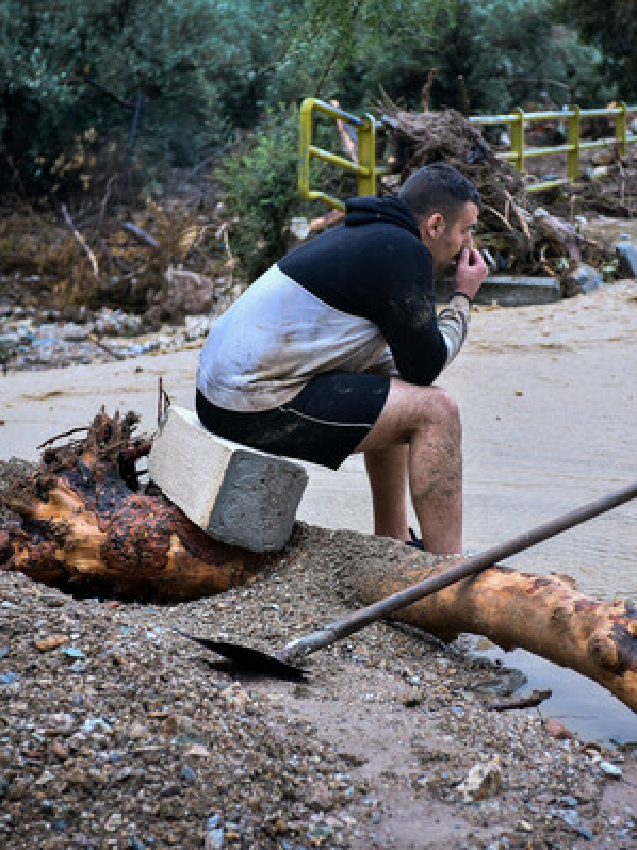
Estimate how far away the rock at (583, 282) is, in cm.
968.0
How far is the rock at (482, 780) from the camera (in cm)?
277.8
